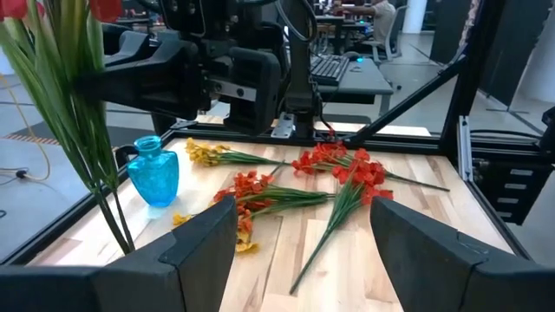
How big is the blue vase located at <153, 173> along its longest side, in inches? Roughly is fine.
~5 inches
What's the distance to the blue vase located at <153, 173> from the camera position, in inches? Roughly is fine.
~19 inches
